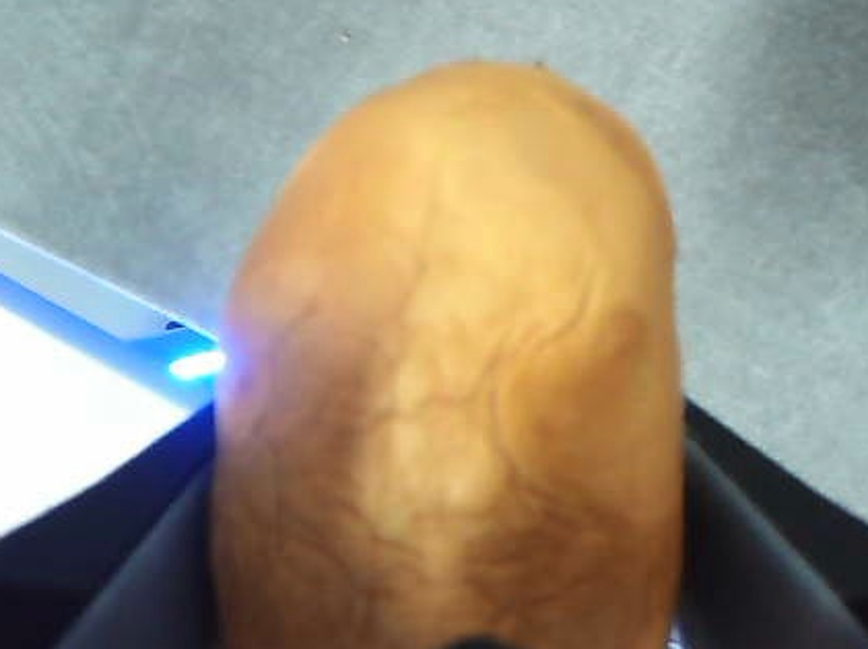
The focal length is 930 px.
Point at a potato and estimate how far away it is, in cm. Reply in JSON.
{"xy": [452, 268], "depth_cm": 8.7}
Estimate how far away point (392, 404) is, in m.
0.085
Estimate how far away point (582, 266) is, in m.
0.090
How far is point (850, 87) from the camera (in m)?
0.261
